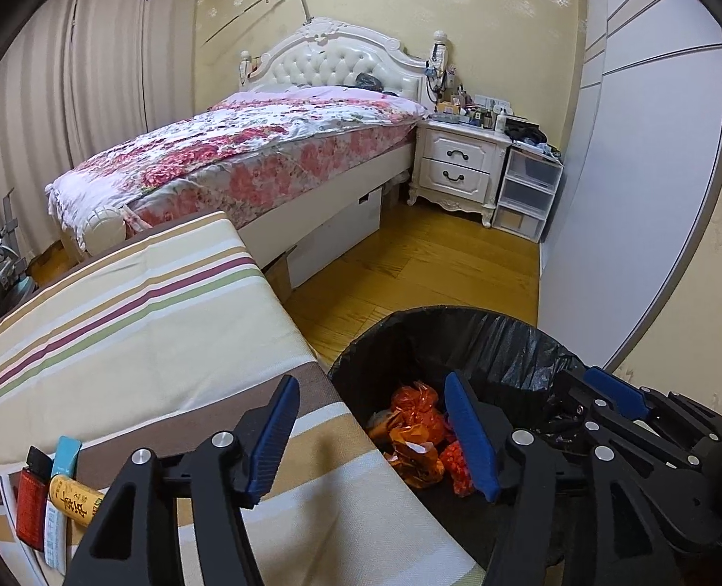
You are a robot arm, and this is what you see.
<question>Which sits further from the lens, point (481,534) or point (454,153)?
A. point (481,534)
B. point (454,153)</question>
<answer>B.</answer>
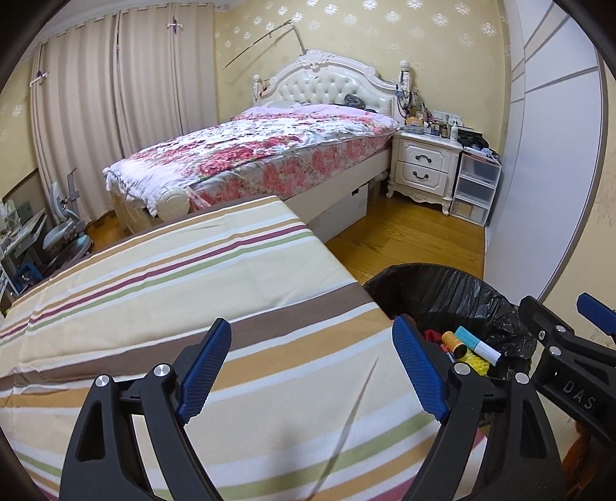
<question>Which sits further from the lens, point (383,63) or point (321,66)?
A. point (321,66)
B. point (383,63)</question>
<answer>A.</answer>
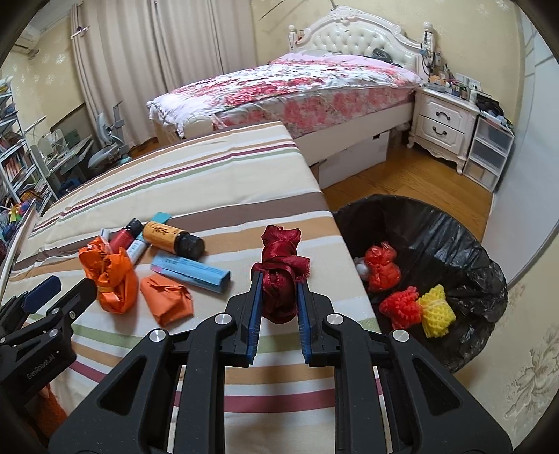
<question>Which sits further from the lens, point (335,328) or point (371,59)?
A. point (371,59)
B. point (335,328)</question>
<answer>A.</answer>
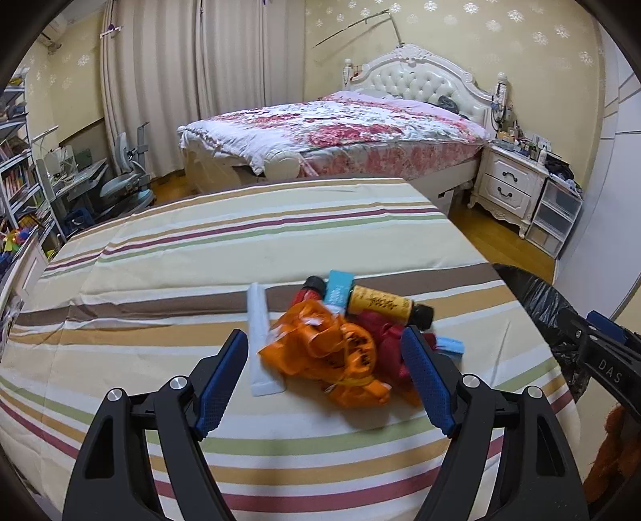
<question>Which sits further from the lens, point (324,65) or point (238,385)?
A. point (238,385)
B. point (324,65)</question>
<answer>B.</answer>
